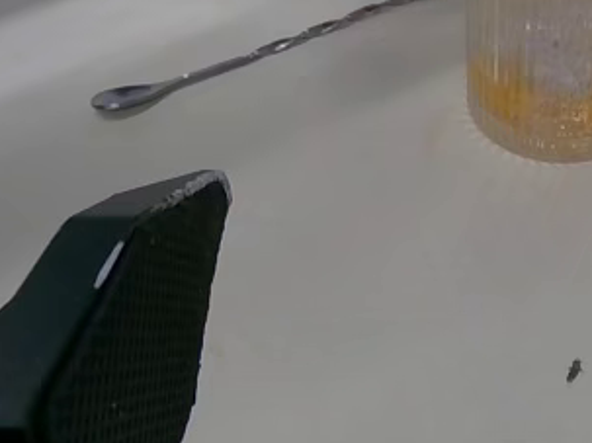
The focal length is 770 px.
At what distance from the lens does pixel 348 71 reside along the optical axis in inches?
12.20

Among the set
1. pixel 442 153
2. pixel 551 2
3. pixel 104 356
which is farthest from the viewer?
pixel 442 153

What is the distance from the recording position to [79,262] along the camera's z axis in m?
0.075

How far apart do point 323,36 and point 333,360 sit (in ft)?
0.512

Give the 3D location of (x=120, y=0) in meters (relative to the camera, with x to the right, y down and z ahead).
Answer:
(-0.082, -0.103, 0.366)

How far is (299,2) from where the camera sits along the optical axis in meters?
0.346

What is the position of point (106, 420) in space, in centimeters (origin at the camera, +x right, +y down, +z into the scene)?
(-1.6, 1.7, 7.2)

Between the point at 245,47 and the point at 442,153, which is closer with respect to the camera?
the point at 442,153

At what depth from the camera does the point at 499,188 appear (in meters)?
0.259

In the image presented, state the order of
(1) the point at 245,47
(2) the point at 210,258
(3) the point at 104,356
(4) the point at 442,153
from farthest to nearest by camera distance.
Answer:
(1) the point at 245,47 → (4) the point at 442,153 → (2) the point at 210,258 → (3) the point at 104,356

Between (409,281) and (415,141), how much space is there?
0.062 m

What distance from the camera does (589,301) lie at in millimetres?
224

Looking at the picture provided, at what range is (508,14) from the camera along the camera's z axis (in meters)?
0.223

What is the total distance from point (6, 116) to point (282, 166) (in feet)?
0.384

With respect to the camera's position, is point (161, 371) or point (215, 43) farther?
point (215, 43)

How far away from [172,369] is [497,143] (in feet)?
0.682

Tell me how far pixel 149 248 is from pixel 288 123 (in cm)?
21.8

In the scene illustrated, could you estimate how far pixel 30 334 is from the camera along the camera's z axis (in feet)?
0.224

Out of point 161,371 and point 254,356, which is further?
point 254,356

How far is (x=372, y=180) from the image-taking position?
0.270 m

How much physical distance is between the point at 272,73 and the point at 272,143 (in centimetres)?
4.2

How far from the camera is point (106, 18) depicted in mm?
357

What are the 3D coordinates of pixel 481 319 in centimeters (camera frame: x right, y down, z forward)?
(5.5, 2.9, 22.6)
